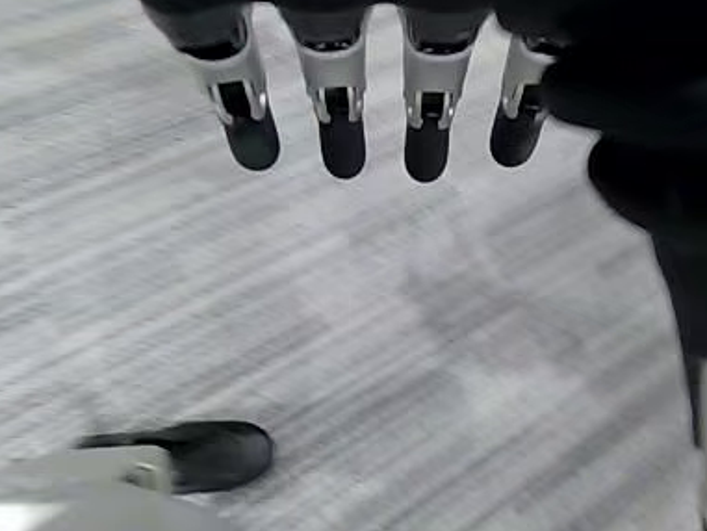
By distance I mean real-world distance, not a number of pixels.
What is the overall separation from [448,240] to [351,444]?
0.846 ft

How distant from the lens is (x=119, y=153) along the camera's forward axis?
0.63 metres

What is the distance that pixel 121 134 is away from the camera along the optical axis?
63.6 cm

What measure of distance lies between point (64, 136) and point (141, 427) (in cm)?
29.9

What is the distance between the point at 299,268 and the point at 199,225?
11.0cm

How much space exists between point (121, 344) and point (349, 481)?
0.27 metres

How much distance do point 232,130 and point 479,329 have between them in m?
0.54

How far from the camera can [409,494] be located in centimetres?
60.7

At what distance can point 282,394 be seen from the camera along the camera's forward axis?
606 millimetres

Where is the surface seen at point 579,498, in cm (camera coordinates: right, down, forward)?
(26.5, 27.4, 64.2)

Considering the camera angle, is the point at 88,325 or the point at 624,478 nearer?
the point at 88,325

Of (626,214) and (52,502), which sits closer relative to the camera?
(626,214)

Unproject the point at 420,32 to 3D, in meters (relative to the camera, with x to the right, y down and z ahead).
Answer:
(0.014, -0.046, 0.118)

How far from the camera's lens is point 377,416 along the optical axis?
2.029 ft

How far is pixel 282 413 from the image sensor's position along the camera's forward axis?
1.975ft

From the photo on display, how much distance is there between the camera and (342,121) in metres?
0.19

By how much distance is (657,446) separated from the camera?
0.68m

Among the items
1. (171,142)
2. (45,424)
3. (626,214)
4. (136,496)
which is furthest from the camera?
(171,142)

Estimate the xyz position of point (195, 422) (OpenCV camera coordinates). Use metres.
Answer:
(-0.153, 0.155, 0.584)

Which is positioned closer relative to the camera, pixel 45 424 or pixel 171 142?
pixel 45 424

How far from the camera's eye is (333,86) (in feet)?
0.56

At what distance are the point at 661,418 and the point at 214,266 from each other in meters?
0.57

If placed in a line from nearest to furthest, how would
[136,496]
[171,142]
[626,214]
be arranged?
[626,214]
[136,496]
[171,142]
